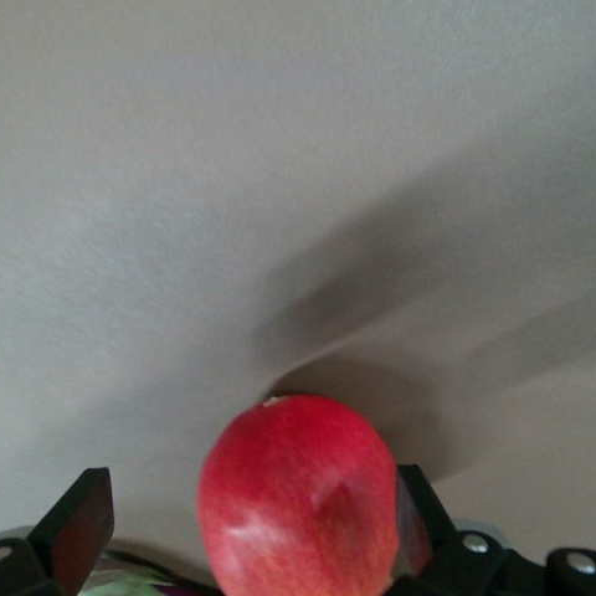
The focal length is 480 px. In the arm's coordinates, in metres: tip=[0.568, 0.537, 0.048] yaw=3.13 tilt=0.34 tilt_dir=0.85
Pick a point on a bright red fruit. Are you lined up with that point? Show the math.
Bright red fruit: pixel (298, 487)
Going straight down, the gripper lands at: (254, 474)
Offset right in the image ≈ 0.017 m
Offset up in the image ≈ 0.006 m (measured in the arm's xy plane; from this camera angle, the point appears below the landing spot)
Image right, in the arm's axes = (cos(yaw), sin(yaw)) = (cos(3.13), sin(3.13)) = (-1.000, 0.012)
Image up, in the arm's axes = (-sin(yaw), cos(yaw)) = (-0.012, -1.000)
Move = offset right × image right + offset up × image up = 0.017 × (-1.000, 0.012) + 0.006 × (-0.012, -1.000) = (-0.017, -0.006) m
Target = tip + move = (0.568, 0.537) + (-0.017, -0.006) = (0.551, 0.531) m
Distance to move = √((-0.017)² + (-0.006)²) = 0.018 m
Lined up (within 0.02 m)? 0.018 < 0.02, so yes
